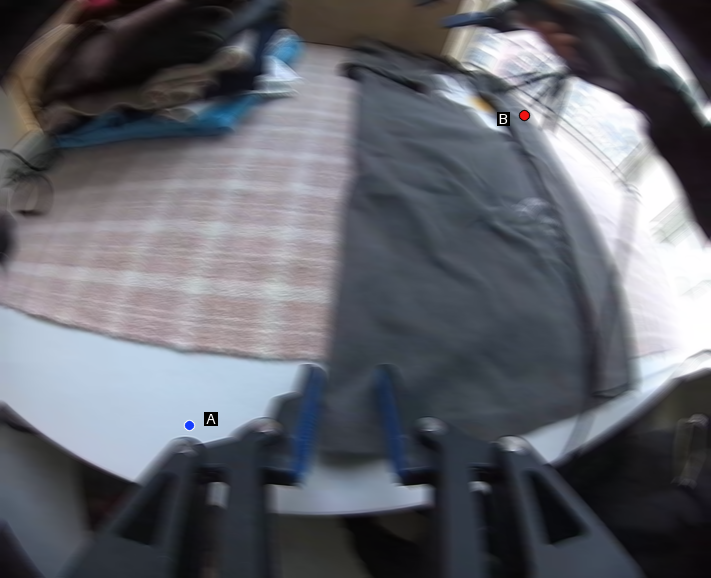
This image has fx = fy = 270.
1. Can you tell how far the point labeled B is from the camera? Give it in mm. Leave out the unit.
340
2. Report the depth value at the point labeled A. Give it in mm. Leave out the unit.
106
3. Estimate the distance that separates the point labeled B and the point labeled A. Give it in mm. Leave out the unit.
604
